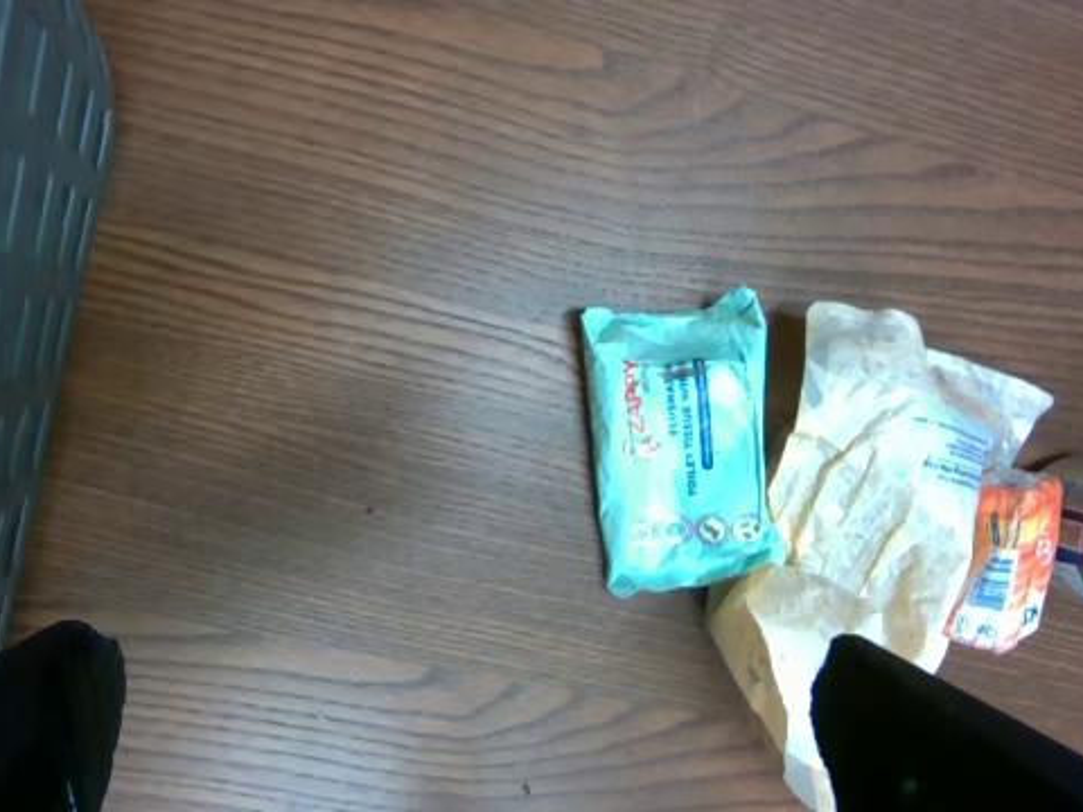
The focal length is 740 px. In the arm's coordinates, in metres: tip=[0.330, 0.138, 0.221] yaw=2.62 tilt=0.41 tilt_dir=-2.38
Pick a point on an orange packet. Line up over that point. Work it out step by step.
Orange packet: at (1023, 497)
Going straight down, the gripper lands at: (397, 450)
Gap right in the image ≈ 0.261 m
Gap up in the image ≈ -0.017 m
Image right, in the arm's axes = (cos(yaw), sin(yaw)) = (cos(2.62), sin(2.62)) = (-0.867, 0.498)
Image up, in the arm's axes = (-sin(yaw), cos(yaw)) = (-0.498, -0.867)
Move = gap right × image right + gap up × image up = 0.261 × (-0.867, 0.498) + (-0.017) × (-0.498, -0.867) = (-0.218, 0.145) m
New position = tip + move = (0.330, 0.138) + (-0.218, 0.145) = (0.112, 0.283) m
Distance to move = √((-0.218)² + 0.145²) = 0.262 m
Already lined up (within 0.02 m)? 0.262 ≥ 0.02, so no
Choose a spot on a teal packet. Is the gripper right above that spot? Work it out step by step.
Teal packet: at (675, 362)
Going straight down, the gripper lands at: (397, 450)
Gap right in the image ≈ 0.115 m
Gap up in the image ≈ 0.039 m
Image right, in the arm's axes = (cos(yaw), sin(yaw)) = (cos(2.62), sin(2.62)) = (-0.867, 0.498)
Image up, in the arm's axes = (-sin(yaw), cos(yaw)) = (-0.498, -0.867)
Move = gap right × image right + gap up × image up = 0.115 × (-0.867, 0.498) + 0.039 × (-0.498, -0.867) = (-0.119, 0.023) m
New position = tip + move = (0.330, 0.138) + (-0.119, 0.023) = (0.211, 0.161) m
Distance to move = √((-0.119)² + 0.023²) = 0.121 m
Lined up (within 0.02 m)? 0.121 ≥ 0.02, so no
